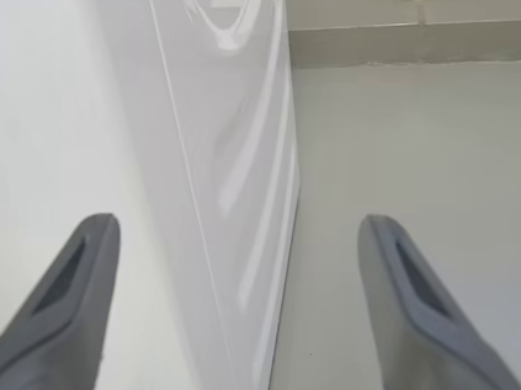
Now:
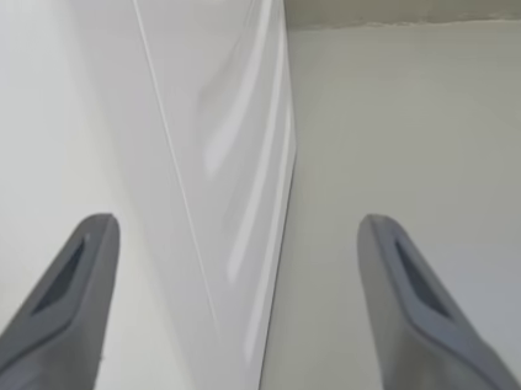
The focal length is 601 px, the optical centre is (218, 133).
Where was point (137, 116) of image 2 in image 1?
[164, 163]
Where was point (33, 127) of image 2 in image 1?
[78, 174]
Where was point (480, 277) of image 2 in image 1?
[477, 309]
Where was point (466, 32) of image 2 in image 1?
[464, 72]
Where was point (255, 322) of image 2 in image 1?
[262, 350]
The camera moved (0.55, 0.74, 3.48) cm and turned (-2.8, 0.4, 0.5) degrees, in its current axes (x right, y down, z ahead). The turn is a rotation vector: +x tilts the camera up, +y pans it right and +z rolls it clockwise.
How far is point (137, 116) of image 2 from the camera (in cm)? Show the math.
Same point in image 1: (164, 163)
Lens distortion: small
Without the rotation = (164, 163) rotated by (2.8, -0.4, -0.5) degrees = (160, 134)
Parallax in x = 160 − 137 = 23 px
Pixels from centre = 160 − 218 = -58 px
Depth = (focal length × move right − pixels from centre × move ahead) ÷ parallax = (601 × 0.55 − (-58) × 3.48) ÷ 23 = (330.55 − (-201.84)) ÷ 23 = 532.39 ÷ 23 = 23.1 cm
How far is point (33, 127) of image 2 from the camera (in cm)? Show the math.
Same point in image 1: (78, 174)
Lens distortion: small
Without the rotation = (78, 174) rotated by (2.8, -0.4, -0.5) degrees = (74, 146)
Parallax in x = 74 − 33 = 41 px
Pixels from centre = 74 − 218 = -144 px
Depth = (focal length × move right − pixels from centre × move ahead) ÷ parallax = (601 × 0.55 − (-144) × 3.48) ÷ 41 = (330.55 − (-501.12)) ÷ 41 = 831.67 ÷ 41 = 20.3 cm
